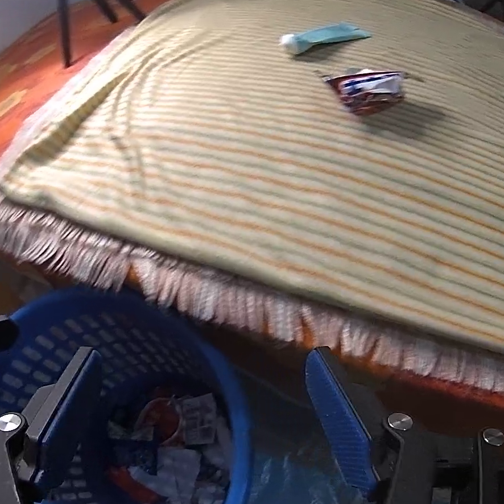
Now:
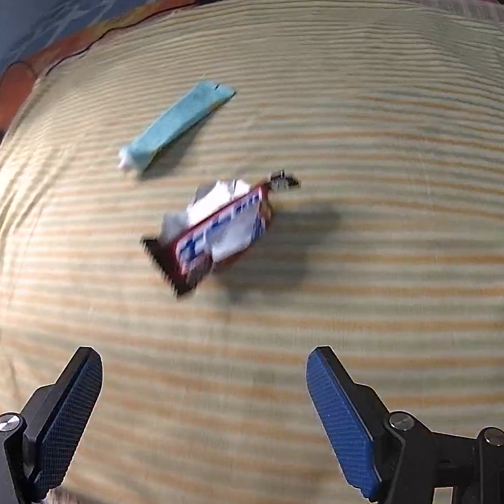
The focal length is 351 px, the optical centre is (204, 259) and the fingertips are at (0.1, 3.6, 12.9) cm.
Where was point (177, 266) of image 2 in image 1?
[341, 92]
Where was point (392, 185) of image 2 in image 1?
[477, 113]
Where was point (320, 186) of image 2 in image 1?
[430, 97]
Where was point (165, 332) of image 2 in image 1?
[316, 138]
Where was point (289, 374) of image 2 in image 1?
[414, 182]
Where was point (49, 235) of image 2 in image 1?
[200, 74]
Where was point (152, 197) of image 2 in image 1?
[304, 70]
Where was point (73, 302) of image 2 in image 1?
[225, 112]
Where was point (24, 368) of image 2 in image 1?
[154, 152]
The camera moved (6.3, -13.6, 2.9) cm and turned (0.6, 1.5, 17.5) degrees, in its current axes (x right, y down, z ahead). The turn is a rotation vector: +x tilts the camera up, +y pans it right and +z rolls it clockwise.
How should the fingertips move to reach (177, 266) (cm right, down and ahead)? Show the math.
In image 1: (341, 92)
Lens distortion: too large to triangulate
Estimated depth ≈ 18.0 cm
Right of the camera = (x - centre x) × depth / focal length = (177 - 204) × 18.0 / 351 = -1.4 cm
Down from the camera = (y - centre y) × depth / focal length = (266 - 259) × 18.0 / 351 = 0.4 cm
Offset = (right, down, depth) - fingertips = (-1.4, 0.4, 18.0) - (0.1, 3.6, 12.9) = (-1.5, -3.2, 5.1) cm
Between the fingers? no
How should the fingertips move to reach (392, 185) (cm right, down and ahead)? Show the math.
In image 1: (477, 113)
Lens distortion: too large to triangulate
Estimated depth ≈ 18.1 cm
Right of the camera ≈ 11.0 cm
Down from the camera ≈ -4.3 cm
Offset = (right, down, depth) - fingertips = (11.0, -4.3, 18.1) - (0.1, 3.6, 12.9) = (10.9, -7.9, 5.2) cm
Between the fingers? no
